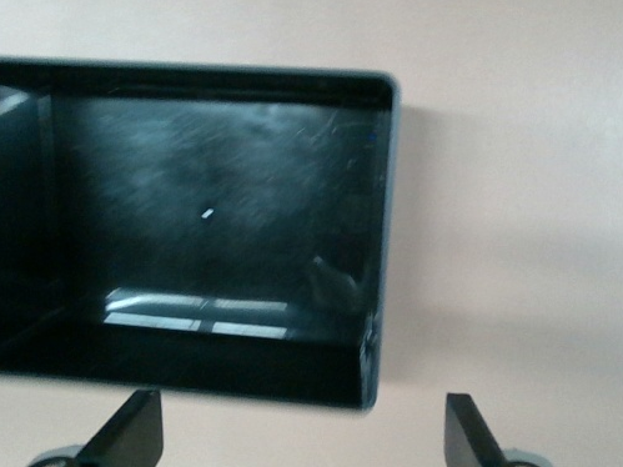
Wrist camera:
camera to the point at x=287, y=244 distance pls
420mm.
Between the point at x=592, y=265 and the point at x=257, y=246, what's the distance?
287mm.
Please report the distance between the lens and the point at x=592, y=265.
396mm.
